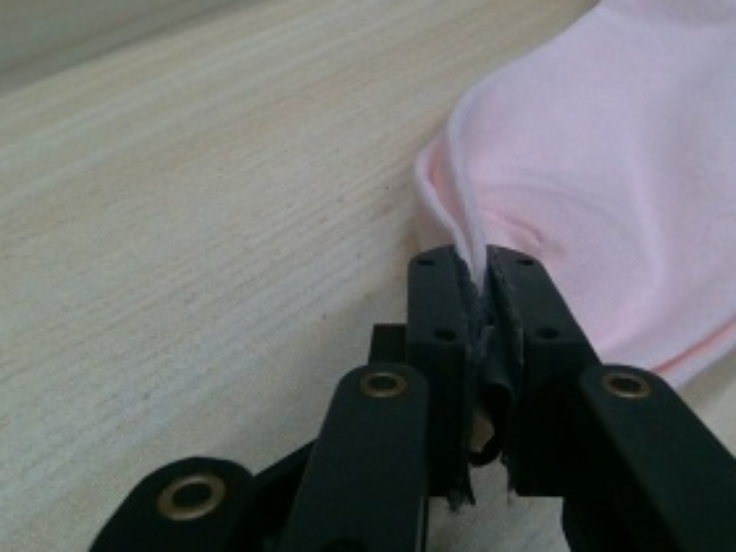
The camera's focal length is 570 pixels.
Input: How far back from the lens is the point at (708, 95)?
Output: around 145 mm
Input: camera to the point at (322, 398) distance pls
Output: around 104 mm
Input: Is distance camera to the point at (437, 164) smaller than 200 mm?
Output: yes
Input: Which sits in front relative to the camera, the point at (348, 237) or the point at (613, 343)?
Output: the point at (613, 343)
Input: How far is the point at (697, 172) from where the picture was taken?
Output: around 129 mm
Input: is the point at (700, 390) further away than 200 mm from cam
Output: no
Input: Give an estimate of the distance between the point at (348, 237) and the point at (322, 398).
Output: around 35 mm
